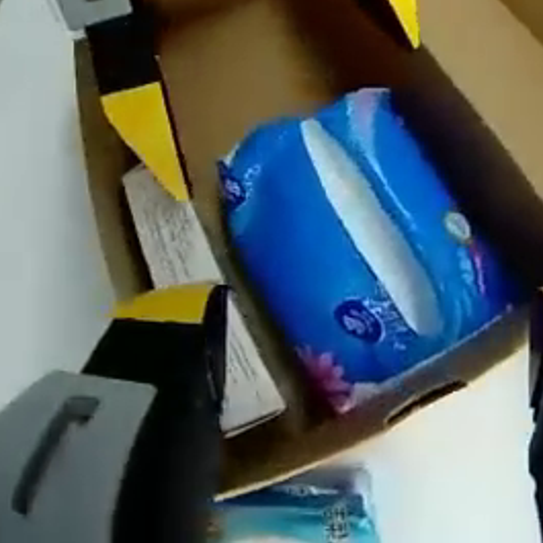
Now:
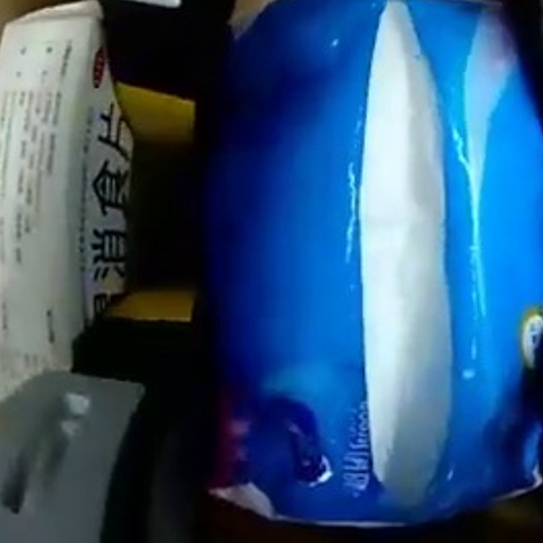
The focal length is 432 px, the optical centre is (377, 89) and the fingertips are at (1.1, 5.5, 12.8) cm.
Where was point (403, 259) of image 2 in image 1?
[367, 223]
